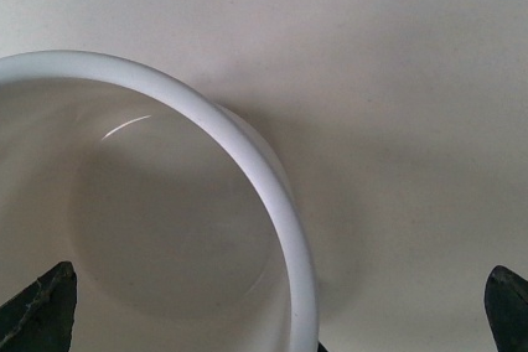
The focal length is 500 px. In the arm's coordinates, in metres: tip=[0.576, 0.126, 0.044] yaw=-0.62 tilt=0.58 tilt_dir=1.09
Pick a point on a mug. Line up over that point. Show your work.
Mug: at (161, 338)
Where the gripper would land: (279, 279)
Offset right in the picture ~ -0.039 m
Offset up in the picture ~ -0.033 m
Picture right, in the arm's axes = (cos(yaw), sin(yaw)) = (cos(-0.62), sin(-0.62)) = (0.814, -0.581)
Picture up, in the arm's axes = (-sin(yaw), cos(yaw)) = (0.581, 0.814)
Move = offset right * picture right + offset up * picture up = -0.039 * (0.814, -0.581) + (-0.033) * (0.581, 0.814) = (-0.051, -0.004) m
Goal = tip + move = (0.576, 0.126) + (-0.051, -0.004) = (0.525, 0.122) m
Distance to move = sqrt((-0.051)**2 + (-0.004)**2) = 0.051 m
Lined up before the move (within 0.02 m)? 0.051 >= 0.02, so no
